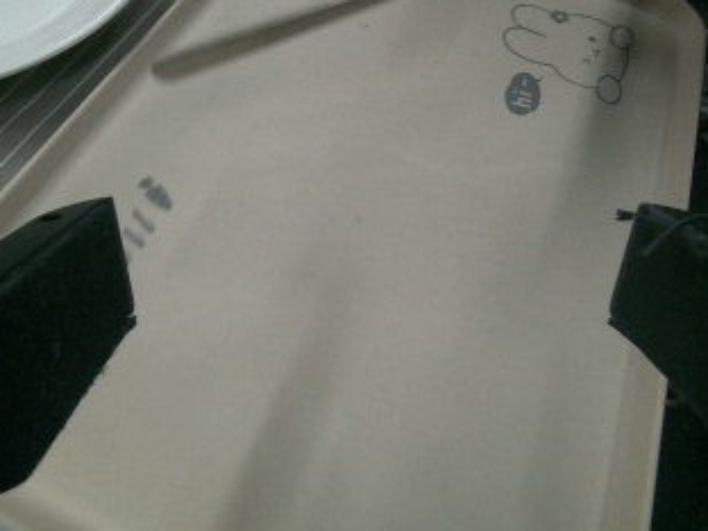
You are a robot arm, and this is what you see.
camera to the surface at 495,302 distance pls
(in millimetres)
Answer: 208 mm
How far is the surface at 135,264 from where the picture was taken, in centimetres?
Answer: 19.6 cm
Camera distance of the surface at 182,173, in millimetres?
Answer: 217 mm
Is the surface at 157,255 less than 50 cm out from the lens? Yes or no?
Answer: Yes
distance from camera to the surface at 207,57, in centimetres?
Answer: 24.8 cm
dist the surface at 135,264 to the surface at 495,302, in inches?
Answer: 5.9 in
